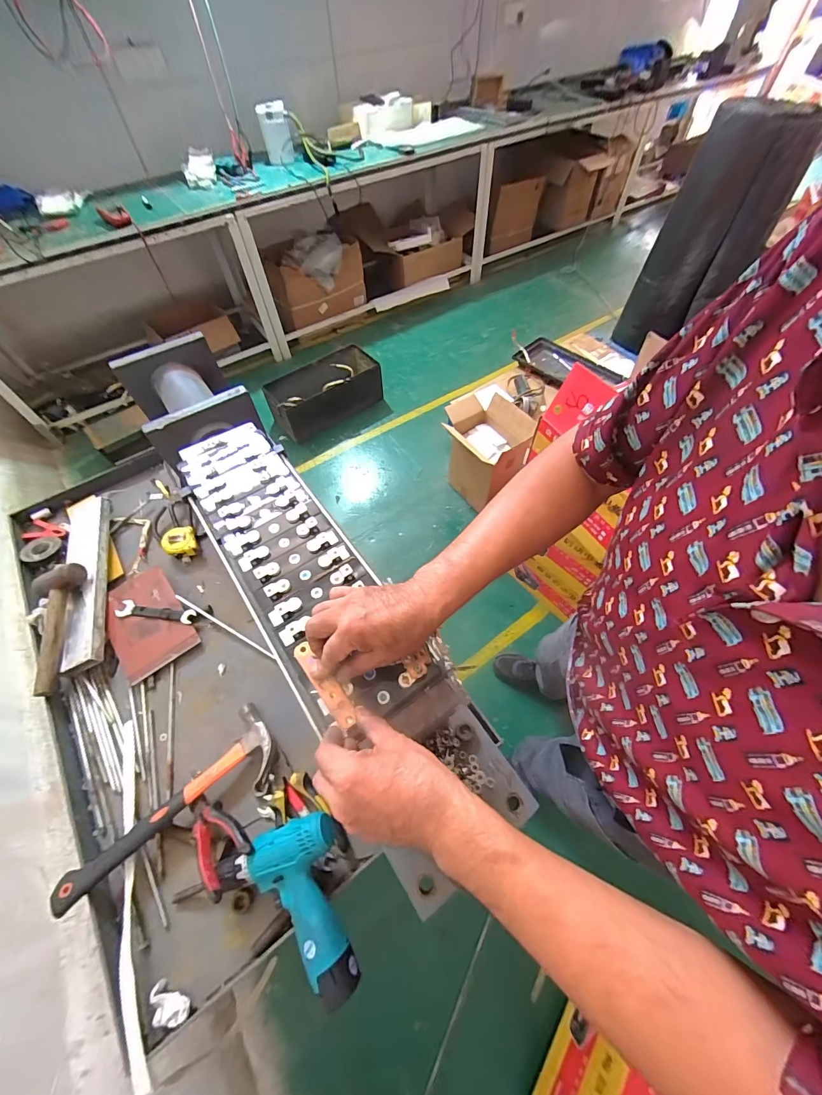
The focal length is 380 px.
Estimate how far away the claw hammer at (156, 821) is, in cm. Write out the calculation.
Edges: (55, 918), (264, 723)
Actual span parallel to the image plane ≈ 43.6 cm
Apparent span = √((264 - 55)² + (918 - 723)²) = 286 px
Distance from the camera = focal length · actual span / apparent span = 380 · 43.6 / 286 = 57.9 cm
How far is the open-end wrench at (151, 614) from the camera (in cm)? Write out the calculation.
Edges: (114, 609), (198, 618)
Actual span parallel to the image plane ≈ 16.8 cm
Apparent span = √((198 - 114)² + (618 - 609)²) = 84 px
Distance from the camera = focal length · actual span / apparent span = 380 · 16.8 / 84 = 76.0 cm
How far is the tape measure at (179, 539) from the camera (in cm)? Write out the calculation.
Edges: (160, 542), (198, 542)
Actual span parallel to the image plane ≈ 8.5 cm
Apparent span = 198 - 160 = 38 px
Distance from the camera = focal length · actual span / apparent span = 380 · 8.5 / 38 = 85.0 cm
